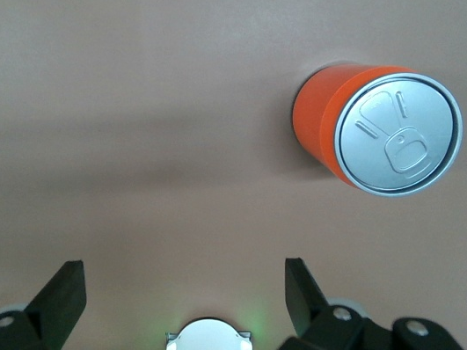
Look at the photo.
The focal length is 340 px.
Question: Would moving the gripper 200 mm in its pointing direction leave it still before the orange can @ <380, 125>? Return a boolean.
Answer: True

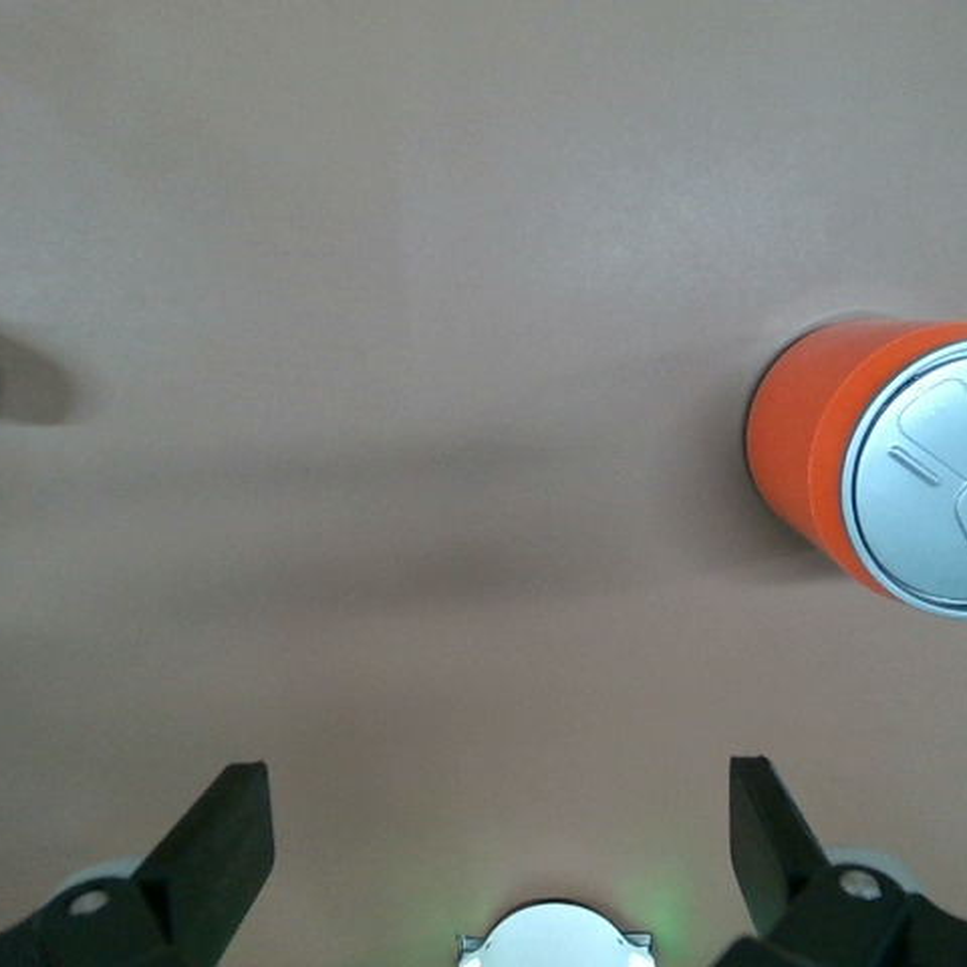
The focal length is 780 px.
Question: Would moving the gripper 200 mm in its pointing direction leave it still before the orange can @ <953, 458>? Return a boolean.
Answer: True

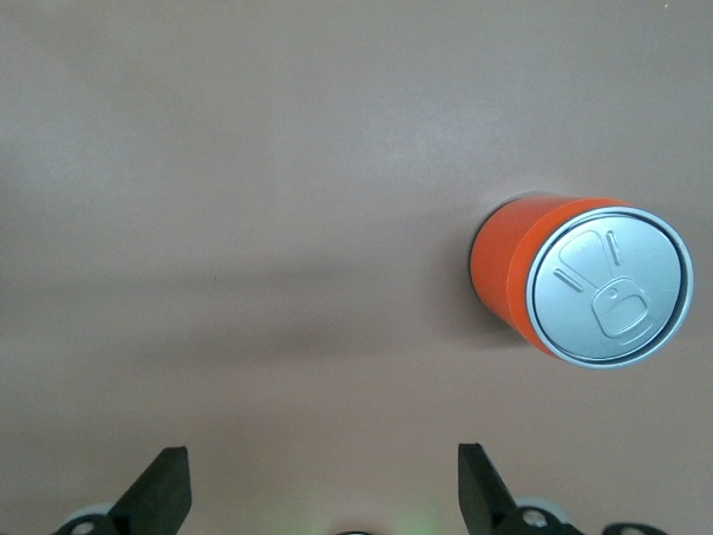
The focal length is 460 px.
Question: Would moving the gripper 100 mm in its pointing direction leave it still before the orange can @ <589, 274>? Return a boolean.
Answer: True

